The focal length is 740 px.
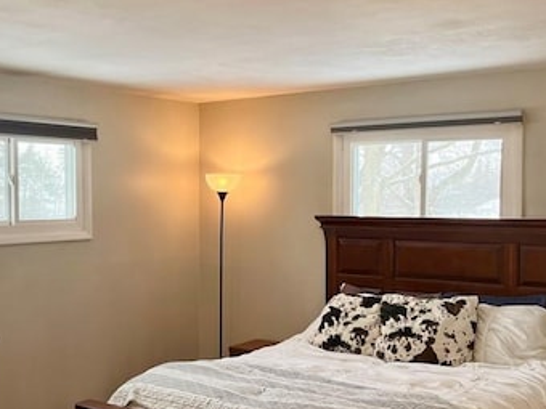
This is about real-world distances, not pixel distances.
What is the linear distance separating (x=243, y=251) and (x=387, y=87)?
1522 mm

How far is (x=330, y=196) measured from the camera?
5.00 m

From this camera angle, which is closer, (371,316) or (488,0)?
(488,0)

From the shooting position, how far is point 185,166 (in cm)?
541

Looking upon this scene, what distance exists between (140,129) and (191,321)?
4.93 feet

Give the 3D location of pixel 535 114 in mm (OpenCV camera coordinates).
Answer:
(1448, -498, 4342)

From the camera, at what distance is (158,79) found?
4.41 metres

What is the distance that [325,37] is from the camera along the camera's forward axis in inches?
132

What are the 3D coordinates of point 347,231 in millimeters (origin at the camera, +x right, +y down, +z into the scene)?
(471, 178, 4826)

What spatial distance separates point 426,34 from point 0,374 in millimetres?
2867

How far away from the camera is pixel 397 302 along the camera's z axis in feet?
13.6

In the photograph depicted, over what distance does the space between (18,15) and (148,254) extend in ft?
8.29

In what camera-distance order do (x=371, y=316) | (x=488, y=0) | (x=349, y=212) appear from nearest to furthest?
(x=488, y=0)
(x=371, y=316)
(x=349, y=212)

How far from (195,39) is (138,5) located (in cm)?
62

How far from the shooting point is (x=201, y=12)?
9.27 feet

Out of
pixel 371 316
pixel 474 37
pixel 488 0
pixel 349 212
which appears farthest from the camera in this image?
pixel 349 212

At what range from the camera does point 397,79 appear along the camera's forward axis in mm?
4619

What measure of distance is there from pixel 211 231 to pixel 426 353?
2.13 meters

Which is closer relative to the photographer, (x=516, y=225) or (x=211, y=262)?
(x=516, y=225)

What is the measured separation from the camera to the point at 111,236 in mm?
4755

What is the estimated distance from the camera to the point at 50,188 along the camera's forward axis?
4418 millimetres

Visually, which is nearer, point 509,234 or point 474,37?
point 474,37

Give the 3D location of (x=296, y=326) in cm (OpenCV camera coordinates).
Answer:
(16, 84, 511)
